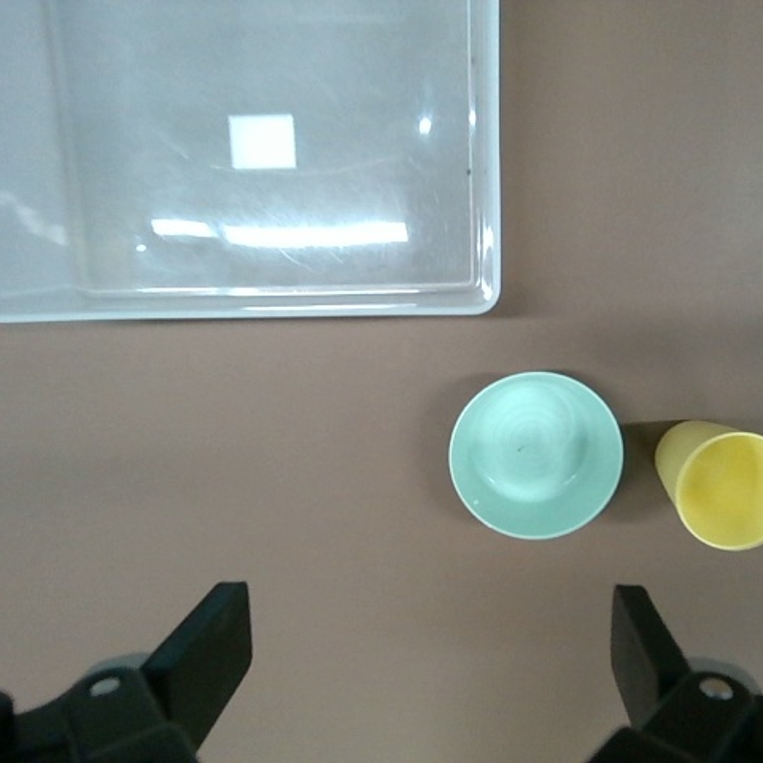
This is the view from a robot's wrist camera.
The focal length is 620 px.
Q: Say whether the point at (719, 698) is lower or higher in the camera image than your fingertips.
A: Lower
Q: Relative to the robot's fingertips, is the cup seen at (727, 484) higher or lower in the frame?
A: Higher
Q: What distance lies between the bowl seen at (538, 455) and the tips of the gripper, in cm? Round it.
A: 31 cm
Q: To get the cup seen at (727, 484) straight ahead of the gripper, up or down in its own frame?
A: Down
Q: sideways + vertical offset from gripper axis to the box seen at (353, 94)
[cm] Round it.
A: 7 cm to the left / 24 cm up
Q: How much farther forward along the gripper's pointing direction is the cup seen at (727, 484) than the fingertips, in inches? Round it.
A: 11 in
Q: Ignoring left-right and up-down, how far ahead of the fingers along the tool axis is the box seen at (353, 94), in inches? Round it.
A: 11 in
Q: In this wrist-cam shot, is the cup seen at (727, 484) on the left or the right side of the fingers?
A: Right
